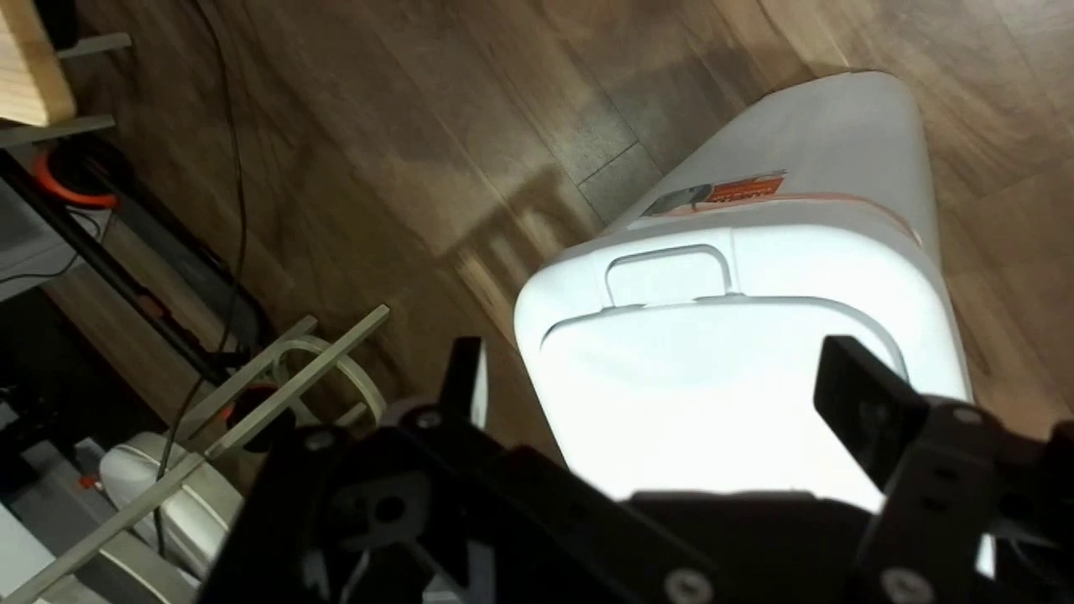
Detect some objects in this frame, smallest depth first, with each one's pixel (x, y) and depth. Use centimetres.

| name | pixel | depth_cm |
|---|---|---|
| white plastic trash bin | [677, 346] | 42.8 |
| white plastic appliance | [197, 518] | 130.3 |
| black orange headphones | [61, 170] | 190.6 |

